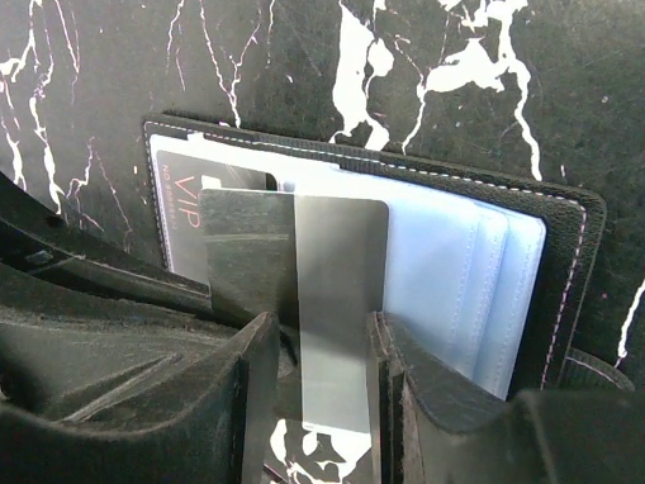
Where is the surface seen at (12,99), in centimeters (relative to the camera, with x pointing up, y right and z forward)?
(6.9, -15.1, 25.2)

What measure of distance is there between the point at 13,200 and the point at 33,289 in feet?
0.116

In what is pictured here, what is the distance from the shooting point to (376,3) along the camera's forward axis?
0.412 ft

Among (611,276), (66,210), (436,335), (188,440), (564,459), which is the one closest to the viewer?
(564,459)

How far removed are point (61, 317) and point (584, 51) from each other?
0.451 feet

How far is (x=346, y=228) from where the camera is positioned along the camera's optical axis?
14.0cm

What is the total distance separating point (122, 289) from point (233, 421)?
0.271ft

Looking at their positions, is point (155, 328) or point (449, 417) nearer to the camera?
point (449, 417)

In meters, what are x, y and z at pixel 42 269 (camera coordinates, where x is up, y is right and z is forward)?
(-0.008, -0.080, 0.145)

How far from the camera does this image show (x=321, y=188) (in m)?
0.142

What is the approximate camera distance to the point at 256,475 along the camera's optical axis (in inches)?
4.35

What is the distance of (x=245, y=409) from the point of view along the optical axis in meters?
0.095

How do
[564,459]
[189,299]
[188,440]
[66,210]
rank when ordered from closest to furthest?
[564,459] → [188,440] → [189,299] → [66,210]

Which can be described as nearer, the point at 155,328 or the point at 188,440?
the point at 188,440

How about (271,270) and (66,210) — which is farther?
(66,210)

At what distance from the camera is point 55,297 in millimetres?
133

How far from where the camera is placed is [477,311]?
0.127m

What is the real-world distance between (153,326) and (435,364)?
8.3 centimetres

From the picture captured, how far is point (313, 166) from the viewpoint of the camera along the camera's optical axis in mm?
145

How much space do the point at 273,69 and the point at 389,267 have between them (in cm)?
6.9

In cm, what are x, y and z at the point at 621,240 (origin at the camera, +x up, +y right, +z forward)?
(0.0, 6.7, 10.8)

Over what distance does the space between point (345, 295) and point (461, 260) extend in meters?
0.039

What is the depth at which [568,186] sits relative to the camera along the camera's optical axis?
0.112 m
